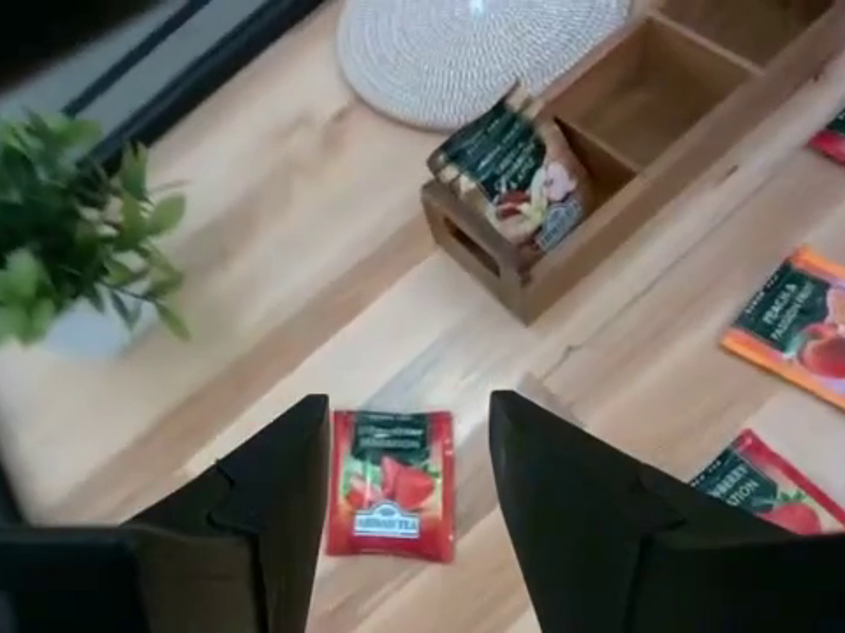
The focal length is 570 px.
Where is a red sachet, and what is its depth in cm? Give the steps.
Pixel: (393, 484)
Edge pixels: (389, 553), (392, 413)
Size in the image = √((392 − 389)² + (553 − 413)²) = 140 px
Physical size ≈ 7.1 cm
Distance from the camera = focal length × physical size / size in the image = 570 × 7.1 / 140 = 28.9 cm
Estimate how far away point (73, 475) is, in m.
0.36
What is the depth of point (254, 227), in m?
0.38
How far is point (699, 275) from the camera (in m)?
0.29
